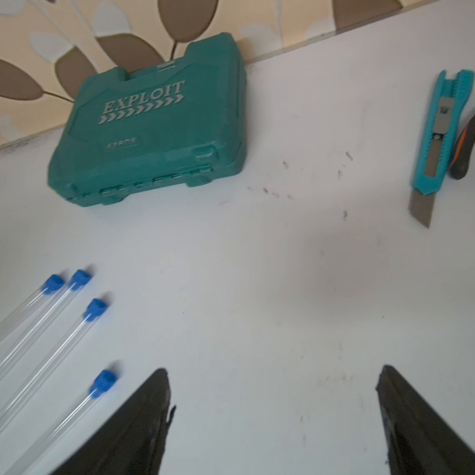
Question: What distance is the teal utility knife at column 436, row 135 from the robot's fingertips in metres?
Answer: 0.282

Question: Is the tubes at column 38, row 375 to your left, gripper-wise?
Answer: Yes

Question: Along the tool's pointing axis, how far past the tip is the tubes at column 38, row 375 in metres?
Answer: 0.132

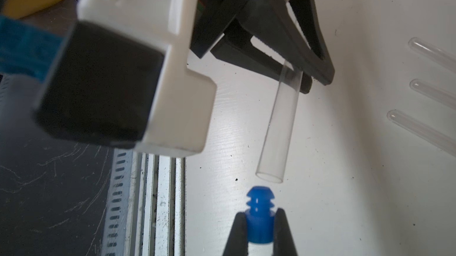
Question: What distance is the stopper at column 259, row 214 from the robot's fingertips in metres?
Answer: 0.010

